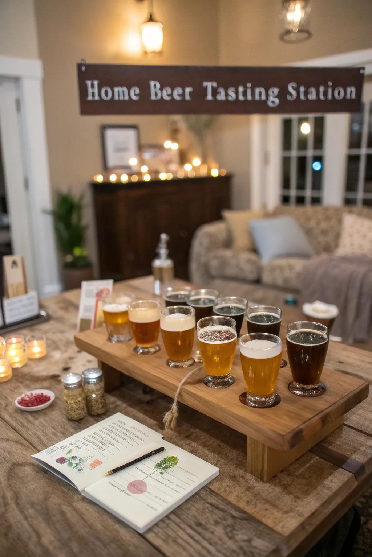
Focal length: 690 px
the twine tassel seen at (174, 406) z distance from camera: 110.4 centimetres
true distance the black pen seen at (135, 461) to the beer tasting glass seen at (260, 366): 24.3 centimetres
camera depth of the tasting notes booklet seen at (132, 482): 101.8 centimetres
point-to-point distance the amber beer glass seen at (307, 357)–the tasting notes booklet seen at (132, 482): 32.6 centimetres
depth of the black pen seen at (135, 461): 105.4 centimetres
camera-to-amber beer glass seen at (307, 357) distance: 106.2 centimetres
